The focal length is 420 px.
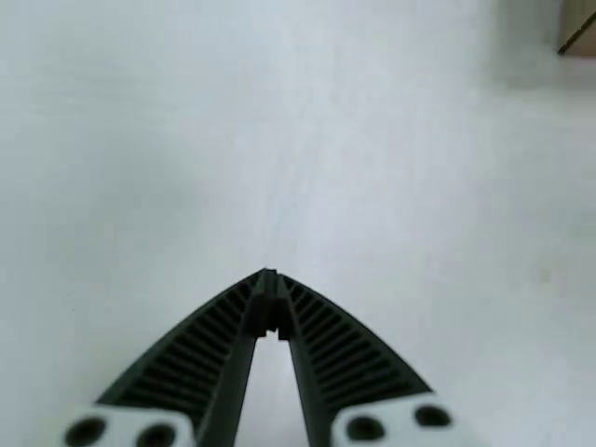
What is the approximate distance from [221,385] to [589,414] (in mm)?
210

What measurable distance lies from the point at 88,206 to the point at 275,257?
4.82 inches

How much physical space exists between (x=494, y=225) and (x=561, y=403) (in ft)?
0.308

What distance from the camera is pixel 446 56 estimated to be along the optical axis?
0.237m

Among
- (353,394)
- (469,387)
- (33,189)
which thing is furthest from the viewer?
(33,189)

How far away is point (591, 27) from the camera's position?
0.204 metres

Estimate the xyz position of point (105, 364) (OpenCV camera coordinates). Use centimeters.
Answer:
(-11.4, 8.4, 24.9)

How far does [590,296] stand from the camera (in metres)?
0.212

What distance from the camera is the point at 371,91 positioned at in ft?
0.789

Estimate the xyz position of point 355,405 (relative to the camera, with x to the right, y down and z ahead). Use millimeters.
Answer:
(11, 35, 80)

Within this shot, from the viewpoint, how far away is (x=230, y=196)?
0.247 m

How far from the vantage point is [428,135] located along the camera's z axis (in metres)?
0.233

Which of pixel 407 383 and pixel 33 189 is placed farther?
pixel 33 189

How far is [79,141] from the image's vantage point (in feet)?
0.871

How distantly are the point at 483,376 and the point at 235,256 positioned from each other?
5.79 inches

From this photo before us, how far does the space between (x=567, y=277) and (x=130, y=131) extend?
0.850 ft

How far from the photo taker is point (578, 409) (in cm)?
20.8

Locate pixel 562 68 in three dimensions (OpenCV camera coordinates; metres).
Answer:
(0.141, -0.083, 0.225)

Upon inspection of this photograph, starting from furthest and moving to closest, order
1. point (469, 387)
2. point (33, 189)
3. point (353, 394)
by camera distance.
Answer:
point (33, 189) → point (469, 387) → point (353, 394)

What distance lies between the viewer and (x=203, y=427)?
7.6cm

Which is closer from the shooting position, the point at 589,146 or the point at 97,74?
the point at 589,146

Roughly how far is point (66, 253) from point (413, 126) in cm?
22.0
